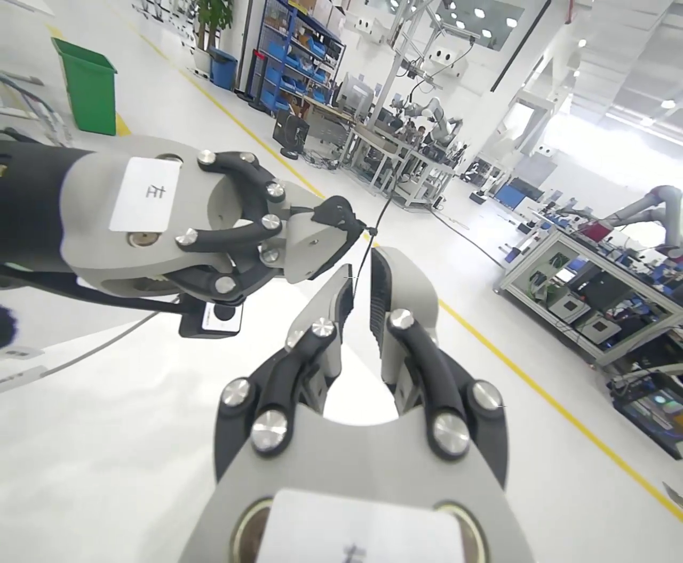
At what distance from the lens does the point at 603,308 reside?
7.786 ft

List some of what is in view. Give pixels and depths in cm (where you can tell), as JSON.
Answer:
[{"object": "green bin", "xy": [88, 88], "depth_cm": 157.1}, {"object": "zip tie", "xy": [379, 212]}]

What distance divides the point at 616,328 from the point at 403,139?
3.571 m

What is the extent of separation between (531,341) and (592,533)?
1.398m

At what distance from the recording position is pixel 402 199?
4.148m

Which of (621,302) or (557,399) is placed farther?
(621,302)

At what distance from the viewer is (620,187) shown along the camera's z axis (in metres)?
4.983

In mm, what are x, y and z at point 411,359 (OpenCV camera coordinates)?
(16, 31, 78)

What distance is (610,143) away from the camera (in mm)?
4942

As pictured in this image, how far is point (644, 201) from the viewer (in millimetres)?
2399

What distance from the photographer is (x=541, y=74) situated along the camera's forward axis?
4767mm

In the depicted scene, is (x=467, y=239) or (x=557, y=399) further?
(x=467, y=239)

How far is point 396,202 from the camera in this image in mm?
3993

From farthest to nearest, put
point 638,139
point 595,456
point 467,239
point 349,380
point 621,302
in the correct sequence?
point 638,139, point 467,239, point 621,302, point 595,456, point 349,380

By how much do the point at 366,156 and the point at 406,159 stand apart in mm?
899

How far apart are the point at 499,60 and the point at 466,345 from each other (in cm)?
567.6

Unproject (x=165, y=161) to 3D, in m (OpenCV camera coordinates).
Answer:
(-0.091, -0.047, 0.110)

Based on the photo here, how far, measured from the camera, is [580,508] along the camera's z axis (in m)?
1.165
